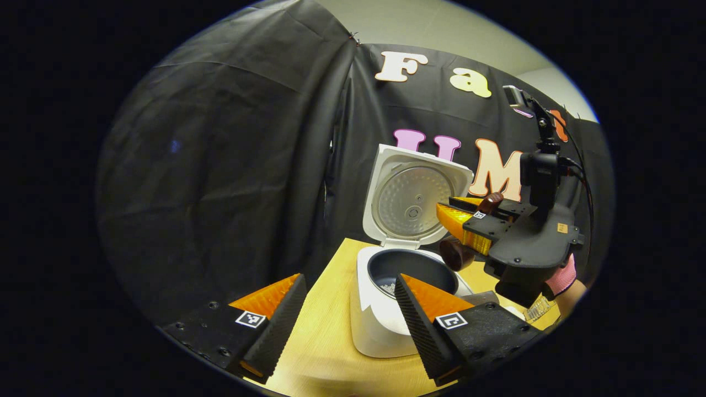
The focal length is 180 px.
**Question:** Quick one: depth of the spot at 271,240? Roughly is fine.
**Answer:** 52 centimeters

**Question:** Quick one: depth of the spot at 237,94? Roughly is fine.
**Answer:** 27 centimeters

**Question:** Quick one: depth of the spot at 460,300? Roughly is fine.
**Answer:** 8 centimeters

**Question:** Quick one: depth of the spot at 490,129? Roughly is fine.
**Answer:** 55 centimeters

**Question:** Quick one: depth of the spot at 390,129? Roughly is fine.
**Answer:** 74 centimeters

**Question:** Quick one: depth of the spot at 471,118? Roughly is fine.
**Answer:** 58 centimeters

